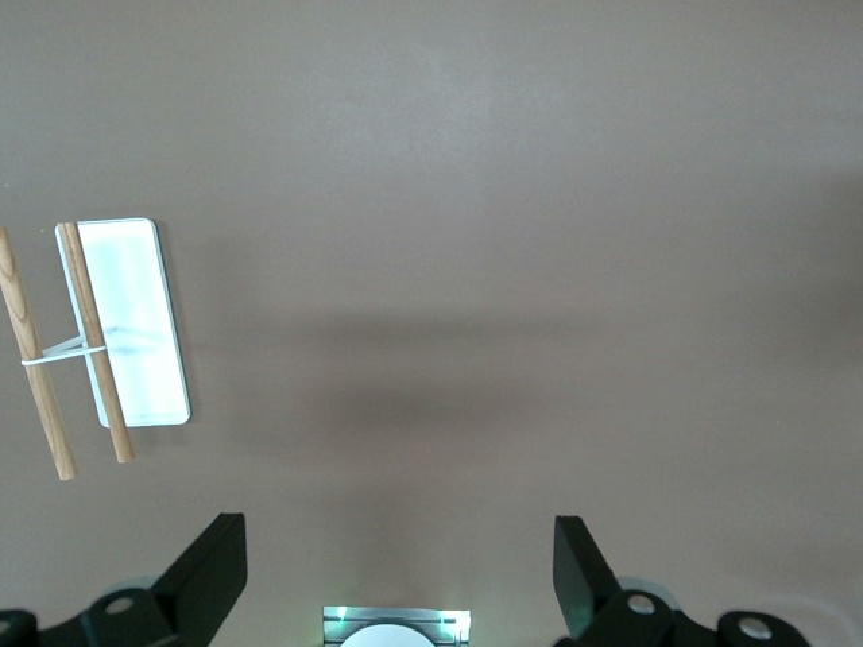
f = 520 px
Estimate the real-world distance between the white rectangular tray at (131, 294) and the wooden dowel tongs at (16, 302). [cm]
13 cm

